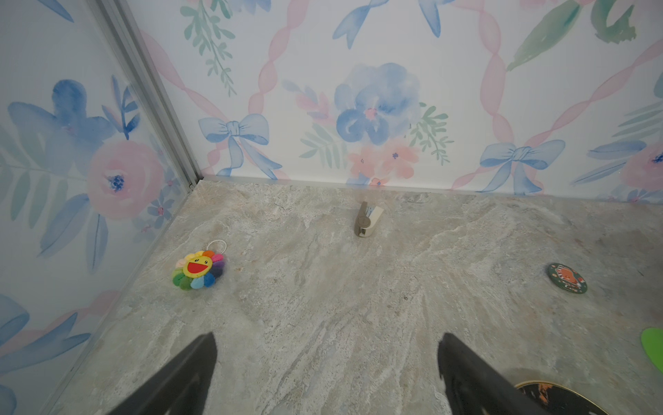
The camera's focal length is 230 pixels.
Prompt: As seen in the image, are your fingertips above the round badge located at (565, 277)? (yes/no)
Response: no

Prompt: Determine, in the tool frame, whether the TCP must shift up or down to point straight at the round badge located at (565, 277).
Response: down

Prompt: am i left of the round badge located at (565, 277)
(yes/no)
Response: yes

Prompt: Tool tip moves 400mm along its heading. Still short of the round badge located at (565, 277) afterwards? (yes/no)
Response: no

